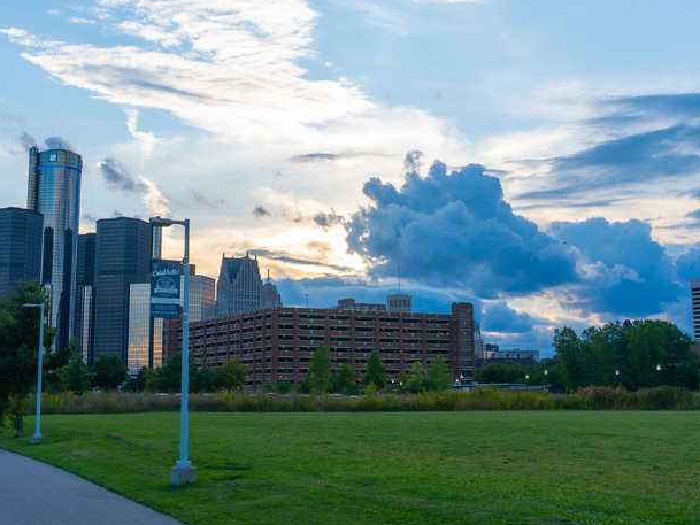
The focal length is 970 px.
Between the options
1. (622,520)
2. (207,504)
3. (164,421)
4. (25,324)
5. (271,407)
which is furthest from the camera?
(271,407)

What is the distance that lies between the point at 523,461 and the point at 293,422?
98.4ft

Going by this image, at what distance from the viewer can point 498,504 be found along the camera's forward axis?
54.7 feet

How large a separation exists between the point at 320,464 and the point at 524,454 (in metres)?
7.10

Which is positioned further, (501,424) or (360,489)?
(501,424)

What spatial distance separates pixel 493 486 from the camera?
65.1 ft

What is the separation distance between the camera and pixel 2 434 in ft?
159

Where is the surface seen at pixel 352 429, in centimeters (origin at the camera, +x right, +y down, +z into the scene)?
(15, 777, 4568)

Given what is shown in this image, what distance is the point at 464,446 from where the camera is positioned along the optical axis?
33.1m

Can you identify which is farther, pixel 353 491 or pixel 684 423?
pixel 684 423

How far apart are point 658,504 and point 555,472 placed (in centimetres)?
646

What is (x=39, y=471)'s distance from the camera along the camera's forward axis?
27840 mm

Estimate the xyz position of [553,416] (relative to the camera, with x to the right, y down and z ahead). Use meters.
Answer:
(13.41, 10.13, 63.80)

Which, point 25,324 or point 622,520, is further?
point 25,324

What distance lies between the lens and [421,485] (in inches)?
784

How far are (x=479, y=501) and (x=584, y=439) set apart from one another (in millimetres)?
20886

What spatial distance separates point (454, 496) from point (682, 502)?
406 cm

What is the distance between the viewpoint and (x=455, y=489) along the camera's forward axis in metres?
19.1

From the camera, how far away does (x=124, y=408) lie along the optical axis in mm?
80227

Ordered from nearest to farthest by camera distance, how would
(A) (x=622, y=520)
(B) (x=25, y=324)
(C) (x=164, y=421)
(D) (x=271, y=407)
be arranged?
(A) (x=622, y=520) → (B) (x=25, y=324) → (C) (x=164, y=421) → (D) (x=271, y=407)

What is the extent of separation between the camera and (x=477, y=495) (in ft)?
59.3

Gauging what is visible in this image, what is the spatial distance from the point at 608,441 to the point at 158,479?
18.2 meters

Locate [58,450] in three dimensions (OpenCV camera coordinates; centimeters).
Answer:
(-1028, 665, 3512)
